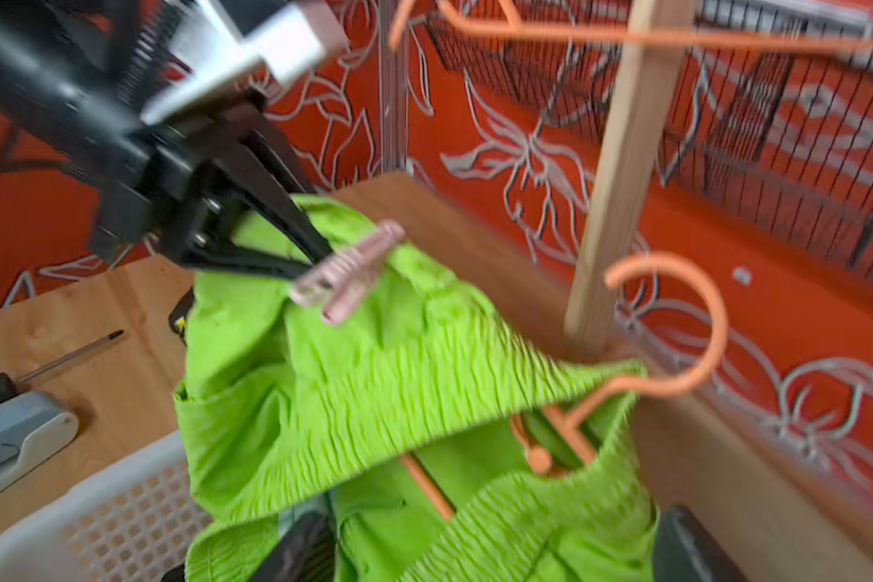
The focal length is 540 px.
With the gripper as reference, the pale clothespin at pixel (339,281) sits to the left.
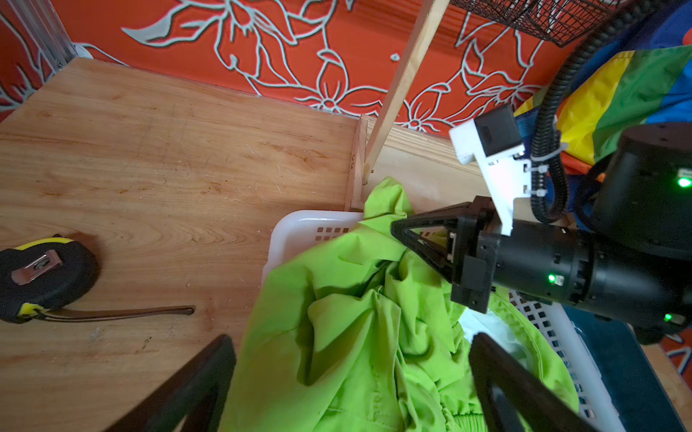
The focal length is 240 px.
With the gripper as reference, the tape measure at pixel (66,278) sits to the left.
